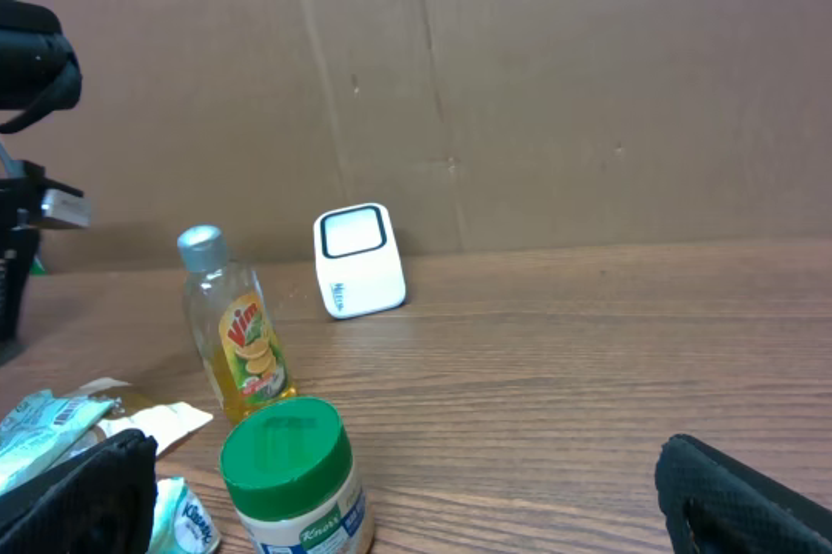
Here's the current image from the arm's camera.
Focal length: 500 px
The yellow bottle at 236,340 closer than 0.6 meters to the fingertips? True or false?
true

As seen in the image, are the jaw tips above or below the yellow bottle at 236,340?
below

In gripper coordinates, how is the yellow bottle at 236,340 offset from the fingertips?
left 0.138 meters, down 0.128 meters, forward 0.245 meters

